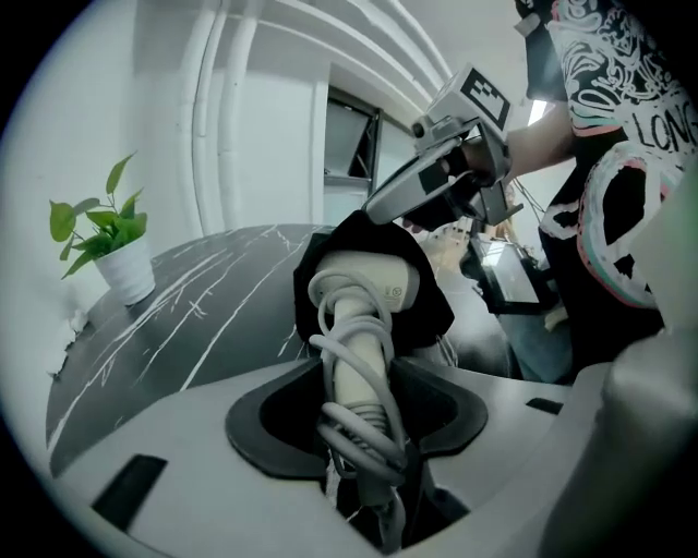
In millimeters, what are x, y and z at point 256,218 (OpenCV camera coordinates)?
(-545, -347, 842)

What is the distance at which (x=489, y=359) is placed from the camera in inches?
5.77

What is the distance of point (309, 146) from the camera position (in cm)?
87.4

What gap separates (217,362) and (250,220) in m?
0.91

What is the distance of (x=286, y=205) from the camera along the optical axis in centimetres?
95.3

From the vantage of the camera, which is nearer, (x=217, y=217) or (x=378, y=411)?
(x=378, y=411)

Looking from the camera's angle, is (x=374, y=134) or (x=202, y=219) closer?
(x=202, y=219)

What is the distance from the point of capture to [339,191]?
156.0 centimetres

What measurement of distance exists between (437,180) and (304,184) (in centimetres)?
110.2

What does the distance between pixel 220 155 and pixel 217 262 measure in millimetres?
546

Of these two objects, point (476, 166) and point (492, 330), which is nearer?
point (476, 166)

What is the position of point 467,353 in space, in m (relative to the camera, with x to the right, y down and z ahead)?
(0.130, 0.085, 0.155)

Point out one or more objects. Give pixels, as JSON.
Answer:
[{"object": "hair dryer", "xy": [361, 291]}]

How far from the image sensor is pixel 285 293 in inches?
9.03

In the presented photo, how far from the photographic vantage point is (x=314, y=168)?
3.178 feet

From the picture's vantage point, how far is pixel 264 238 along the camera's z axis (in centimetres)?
42.9

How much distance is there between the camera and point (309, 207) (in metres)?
1.09

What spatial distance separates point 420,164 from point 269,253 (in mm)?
334
